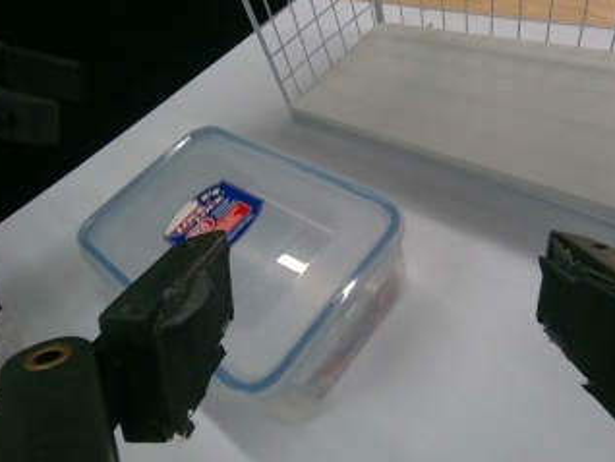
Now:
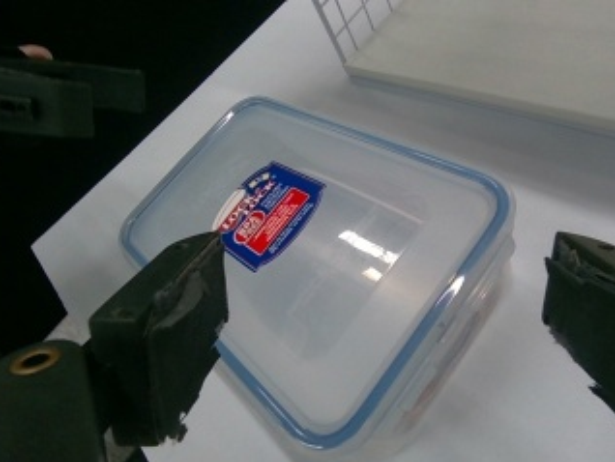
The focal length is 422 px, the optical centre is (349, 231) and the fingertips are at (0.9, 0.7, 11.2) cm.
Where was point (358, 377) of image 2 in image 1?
[279, 343]
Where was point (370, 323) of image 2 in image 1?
[290, 306]
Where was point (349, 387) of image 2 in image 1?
[271, 350]
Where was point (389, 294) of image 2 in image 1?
[306, 286]
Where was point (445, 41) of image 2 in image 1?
[372, 96]
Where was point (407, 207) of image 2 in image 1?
[324, 222]
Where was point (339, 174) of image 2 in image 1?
[275, 194]
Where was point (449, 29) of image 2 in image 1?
[376, 87]
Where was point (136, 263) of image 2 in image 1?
[96, 262]
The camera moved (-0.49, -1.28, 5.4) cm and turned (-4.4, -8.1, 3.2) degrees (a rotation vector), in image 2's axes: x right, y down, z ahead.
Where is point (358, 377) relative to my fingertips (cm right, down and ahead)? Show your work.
Match in image 1: (279, 343)
Lens distortion: small
With the camera's turn undone = (279, 343) rotated by (4.4, 8.1, -3.2) degrees = (345, 310)
Parallax in y = 310 - 377 = -67 px
Pixels from centre = 310 - 231 = 79 px
Depth = (focal length * move down - pixels from centre * move ahead) / parallax = (422 * (-1.28) - 79 * 5.4) / (-67) = (-540.16 - 426.6) / (-67) = -966.76 / (-67) = 14.4 cm
Right of the camera = (x - centre x) * depth / focal length = (358 - 349) * 14.4 / 422 = 0.3 cm
Down from the camera = (y - centre y) * depth / focal length = (377 - 231) * 14.4 / 422 = 5.0 cm
From the fingertips = (right, down, depth) - fingertips = (0.3, 5.0, 14.4) - (0.9, 0.7, 11.2) = (-0.6, 4.3, 3.2) cm
Between the fingers? no
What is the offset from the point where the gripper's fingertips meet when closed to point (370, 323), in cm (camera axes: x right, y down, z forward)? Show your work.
Match in image 1: (290, 306)
Lens distortion: small
With the camera's turn undone = (290, 306) rotated by (4.4, 8.1, -3.2) degrees = (354, 274)
Parallax in y = 274 - 323 = -49 px
Pixels from centre = 274 - 231 = 43 px
Depth = (focal length * move down - pixels from centre * move ahead) / parallax = (422 * (-1.28) - 43 * 5.4) / (-49) = (-540.16 - 232.2) / (-49) = -772.36 / (-49) = 15.8 cm
Right of the camera = (x - centre x) * depth / focal length = (370 - 349) * 15.8 / 422 = 0.8 cm
Down from the camera = (y - centre y) * depth / focal length = (323 - 231) * 15.8 / 422 = 3.4 cm
From the fingertips = (right, down, depth) - fingertips = (0.8, 3.4, 15.8) - (0.9, 0.7, 11.2) = (-0.1, 2.7, 4.6) cm
Between the fingers? no
